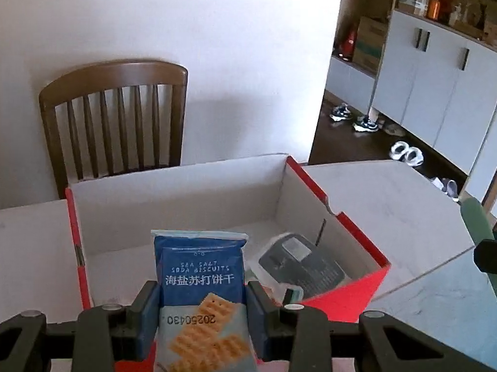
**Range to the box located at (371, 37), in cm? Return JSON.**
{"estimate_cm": 236.4}

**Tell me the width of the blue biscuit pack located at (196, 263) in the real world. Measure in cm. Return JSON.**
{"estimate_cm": 3.6}

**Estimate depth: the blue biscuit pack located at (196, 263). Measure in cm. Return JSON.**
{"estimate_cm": 15.1}

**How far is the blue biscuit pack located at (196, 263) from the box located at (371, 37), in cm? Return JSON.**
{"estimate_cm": 285.1}

